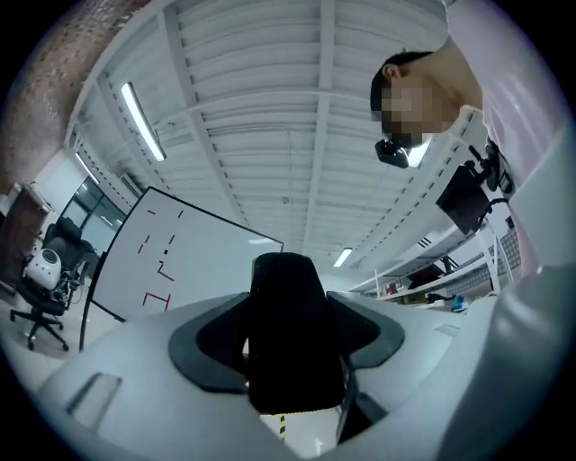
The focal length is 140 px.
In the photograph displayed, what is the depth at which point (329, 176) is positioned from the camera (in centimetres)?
196.8

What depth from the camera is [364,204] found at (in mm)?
2314

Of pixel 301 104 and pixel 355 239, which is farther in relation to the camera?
pixel 355 239

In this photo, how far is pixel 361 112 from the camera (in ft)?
3.730

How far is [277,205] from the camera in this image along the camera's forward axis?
273.5 centimetres

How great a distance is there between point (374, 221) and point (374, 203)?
0.599 metres

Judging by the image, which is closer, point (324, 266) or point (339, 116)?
point (339, 116)

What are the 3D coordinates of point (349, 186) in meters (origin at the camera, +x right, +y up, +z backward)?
(1.018, 0.675, -2.051)

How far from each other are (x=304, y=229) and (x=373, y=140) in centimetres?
235.6

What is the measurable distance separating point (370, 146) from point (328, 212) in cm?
145.1

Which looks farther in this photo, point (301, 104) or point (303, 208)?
point (303, 208)

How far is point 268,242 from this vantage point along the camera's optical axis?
1.152 metres

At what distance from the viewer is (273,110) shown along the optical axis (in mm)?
1280

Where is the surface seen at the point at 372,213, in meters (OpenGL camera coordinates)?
(1.714, 0.288, -2.474)

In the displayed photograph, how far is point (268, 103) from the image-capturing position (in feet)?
3.979

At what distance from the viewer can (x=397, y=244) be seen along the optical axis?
2.723 m

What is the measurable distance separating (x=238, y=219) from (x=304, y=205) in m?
1.541
